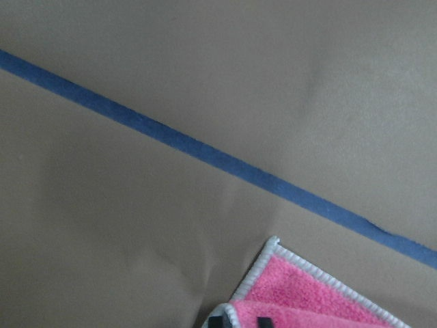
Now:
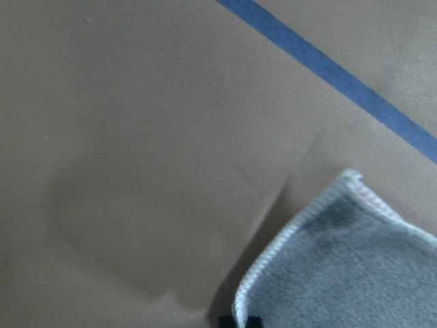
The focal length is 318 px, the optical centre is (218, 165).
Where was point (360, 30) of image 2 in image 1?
[242, 122]
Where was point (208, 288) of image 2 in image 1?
out of view
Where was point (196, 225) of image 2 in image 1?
[134, 307]
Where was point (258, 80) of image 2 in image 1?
[167, 176]
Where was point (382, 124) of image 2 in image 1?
[276, 192]
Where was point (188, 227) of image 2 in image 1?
[127, 309]
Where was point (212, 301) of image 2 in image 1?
out of view
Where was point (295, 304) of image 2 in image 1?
out of view
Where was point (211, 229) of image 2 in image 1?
[148, 308]
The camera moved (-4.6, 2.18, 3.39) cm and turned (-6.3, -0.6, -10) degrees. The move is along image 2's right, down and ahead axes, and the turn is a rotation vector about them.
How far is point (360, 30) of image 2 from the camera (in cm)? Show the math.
Match in image 1: (242, 122)
Lens distortion: small
Corrected for the turn = (242, 122) rotated by (6.3, 0.6, 10) degrees = (256, 91)
Parallax in x = 256 - 360 = -104 px
Pixels from centre = 256 - 218 = 38 px
Depth = (focal length * move right - pixels from centre * move ahead) / parallax = (318 * (-4.6) - 38 * 3.39) / (-104) = (-1462.8 - 128.82) / (-104) = -1591.62 / (-104) = 15.3 cm
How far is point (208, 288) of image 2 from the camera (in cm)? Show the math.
Match in image 1: out of view, so can't triangulate
Estimated depth ≈ 15.4 cm
